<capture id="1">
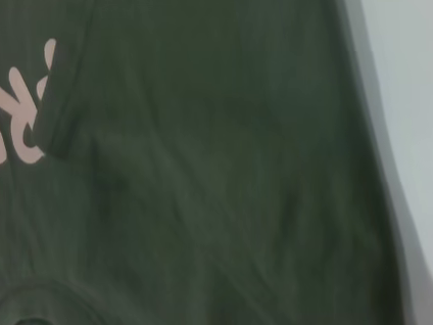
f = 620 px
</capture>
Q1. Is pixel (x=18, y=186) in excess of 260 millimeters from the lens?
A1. yes

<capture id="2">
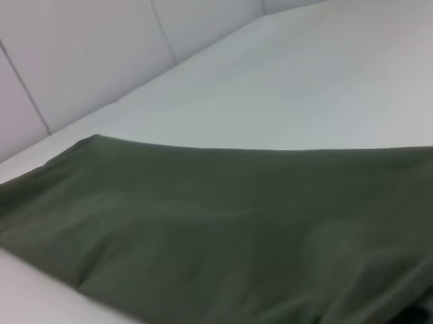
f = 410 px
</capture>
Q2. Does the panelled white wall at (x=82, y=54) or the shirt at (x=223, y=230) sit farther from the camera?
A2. the panelled white wall

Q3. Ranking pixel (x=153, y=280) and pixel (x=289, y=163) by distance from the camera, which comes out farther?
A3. pixel (x=289, y=163)

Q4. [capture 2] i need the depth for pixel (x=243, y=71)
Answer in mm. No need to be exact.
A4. 800 millimeters

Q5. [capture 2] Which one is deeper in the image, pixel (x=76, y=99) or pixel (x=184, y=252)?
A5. pixel (x=76, y=99)

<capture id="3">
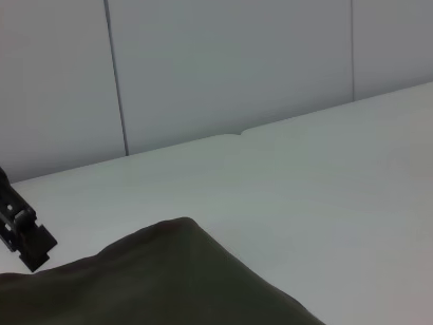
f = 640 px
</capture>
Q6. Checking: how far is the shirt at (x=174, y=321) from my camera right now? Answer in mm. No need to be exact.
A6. 454 millimeters

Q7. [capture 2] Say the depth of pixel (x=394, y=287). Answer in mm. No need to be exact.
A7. 226 millimeters

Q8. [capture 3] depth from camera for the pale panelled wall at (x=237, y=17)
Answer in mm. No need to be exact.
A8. 906 millimeters

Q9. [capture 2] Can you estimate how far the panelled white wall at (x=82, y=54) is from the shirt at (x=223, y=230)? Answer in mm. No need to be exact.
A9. 738 millimeters

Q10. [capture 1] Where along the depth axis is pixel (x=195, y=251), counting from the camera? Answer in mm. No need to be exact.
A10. 273 millimeters

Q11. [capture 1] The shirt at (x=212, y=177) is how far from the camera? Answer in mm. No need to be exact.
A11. 259 millimeters

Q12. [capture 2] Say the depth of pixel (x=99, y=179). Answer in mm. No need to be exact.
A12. 523 millimeters

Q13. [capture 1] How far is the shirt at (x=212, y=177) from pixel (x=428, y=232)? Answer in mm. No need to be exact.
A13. 91 millimeters

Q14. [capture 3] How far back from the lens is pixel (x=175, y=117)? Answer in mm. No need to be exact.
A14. 903 millimeters

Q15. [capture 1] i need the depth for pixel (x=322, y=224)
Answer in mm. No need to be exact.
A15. 230 millimeters

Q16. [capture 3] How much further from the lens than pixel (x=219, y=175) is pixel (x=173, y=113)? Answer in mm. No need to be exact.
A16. 138 millimeters

